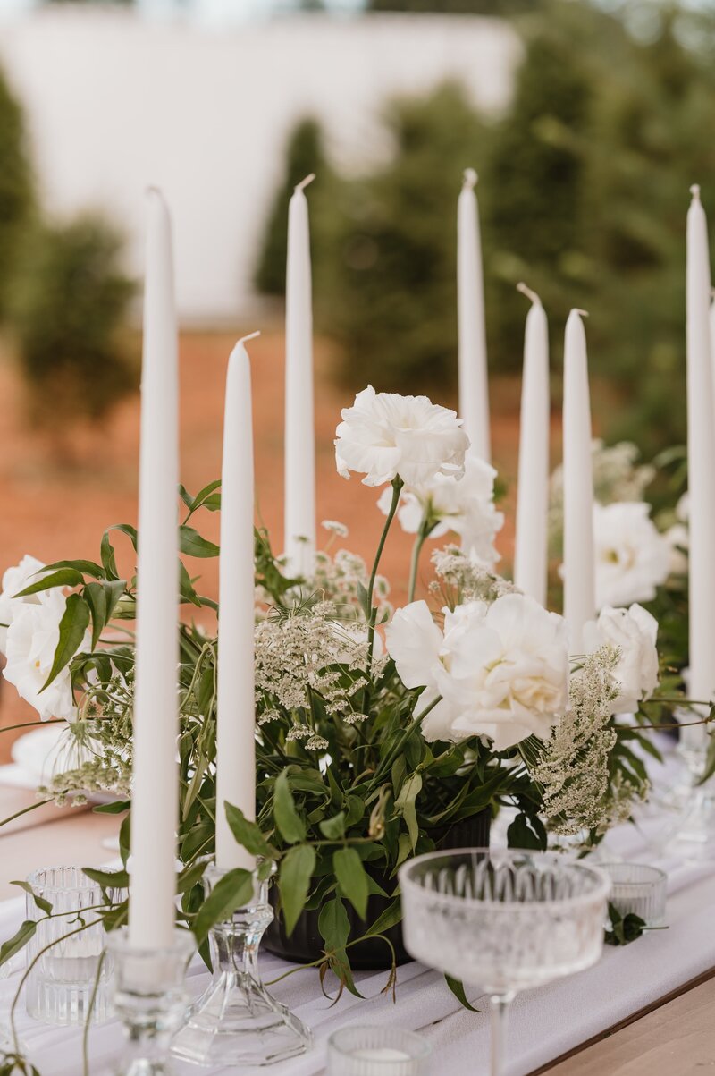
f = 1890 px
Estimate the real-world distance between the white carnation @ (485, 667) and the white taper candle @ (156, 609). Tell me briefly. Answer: Roughly 160 mm.
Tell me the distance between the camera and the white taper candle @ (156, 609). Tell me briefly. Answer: 753 mm, roughly.
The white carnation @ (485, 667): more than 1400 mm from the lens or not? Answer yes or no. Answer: no
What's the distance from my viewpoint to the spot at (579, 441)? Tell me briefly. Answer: Looks like 1073 mm.
